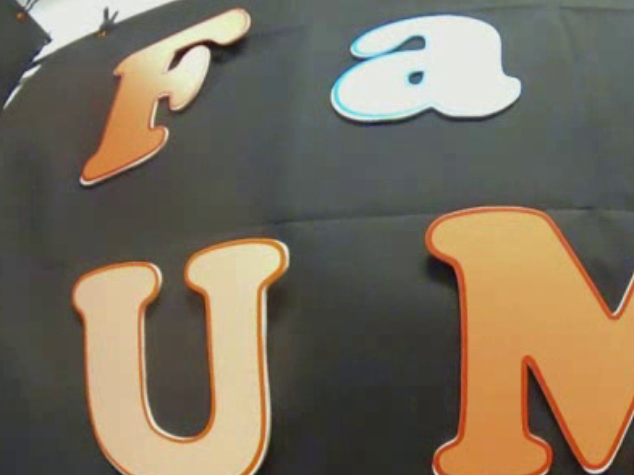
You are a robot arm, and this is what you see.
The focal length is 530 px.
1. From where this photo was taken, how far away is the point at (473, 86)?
Maybe 0.562 m.
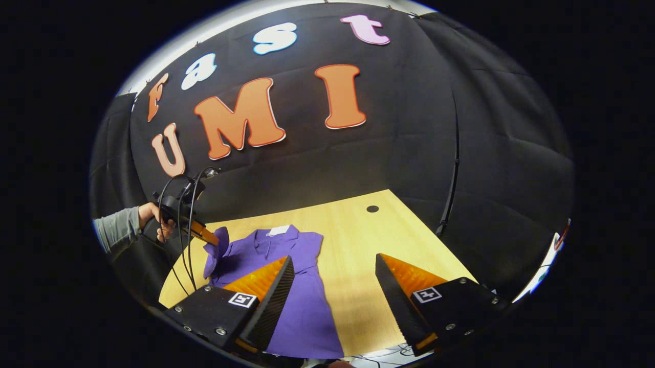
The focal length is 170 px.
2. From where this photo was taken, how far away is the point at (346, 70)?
Maybe 0.437 m.
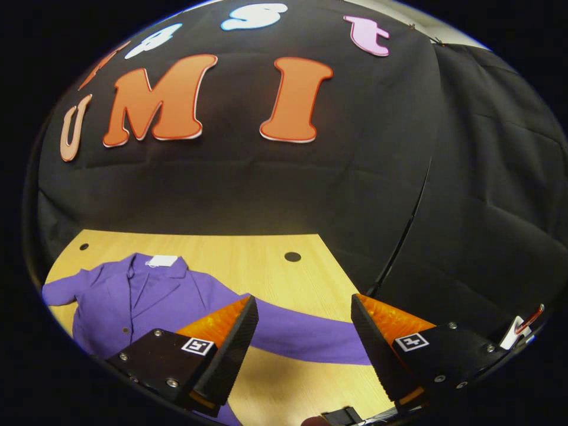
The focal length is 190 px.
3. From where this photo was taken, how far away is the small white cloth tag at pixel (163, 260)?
Maybe 0.463 m.
